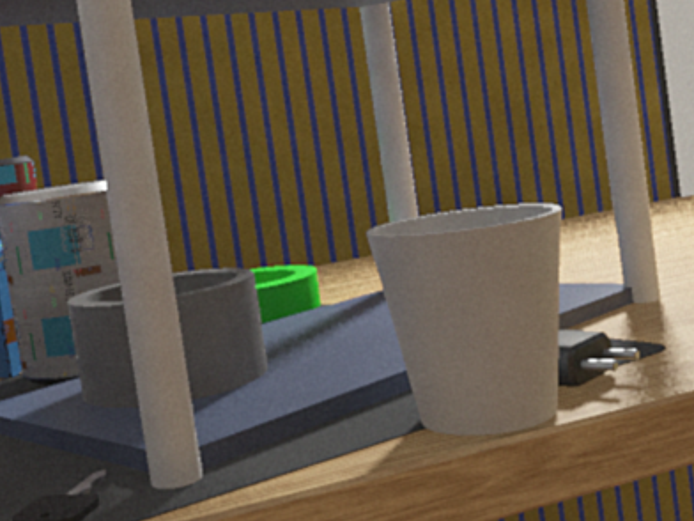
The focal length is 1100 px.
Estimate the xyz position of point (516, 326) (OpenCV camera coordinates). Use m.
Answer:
(0.063, 0.024, 0.419)

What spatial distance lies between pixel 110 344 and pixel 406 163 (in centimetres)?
30.9

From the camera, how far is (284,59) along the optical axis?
1.13 metres

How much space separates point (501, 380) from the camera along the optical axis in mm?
422

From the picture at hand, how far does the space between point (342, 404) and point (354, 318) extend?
7.00 inches

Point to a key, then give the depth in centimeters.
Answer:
(61, 507), 39.4 centimeters

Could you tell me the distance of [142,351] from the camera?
0.41 meters

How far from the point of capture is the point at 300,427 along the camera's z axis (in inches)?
18.27

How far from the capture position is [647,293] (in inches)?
25.05

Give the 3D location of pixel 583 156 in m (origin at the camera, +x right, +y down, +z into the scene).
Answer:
(0.269, -0.119, 1.279)

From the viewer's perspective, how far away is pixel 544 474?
42.9cm

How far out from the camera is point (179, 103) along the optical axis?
109.1cm

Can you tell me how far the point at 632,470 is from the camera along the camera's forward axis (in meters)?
0.44
